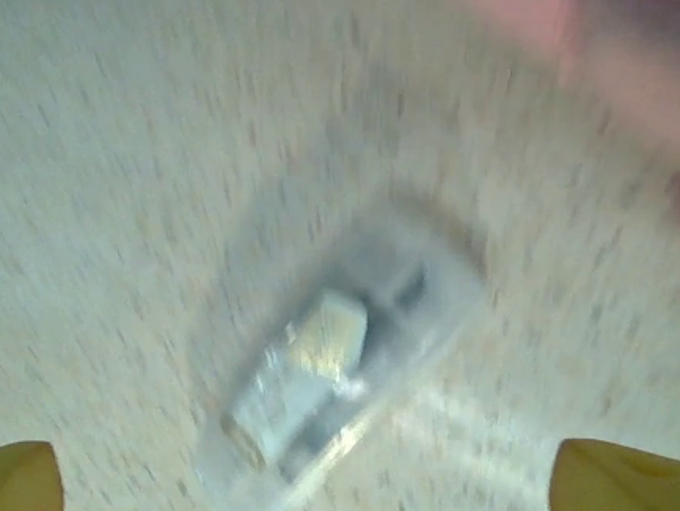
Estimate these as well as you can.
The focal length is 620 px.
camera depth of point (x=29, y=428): 296mm.
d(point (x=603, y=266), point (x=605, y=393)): 36mm.
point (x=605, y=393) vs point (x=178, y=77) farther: Point (x=178, y=77).
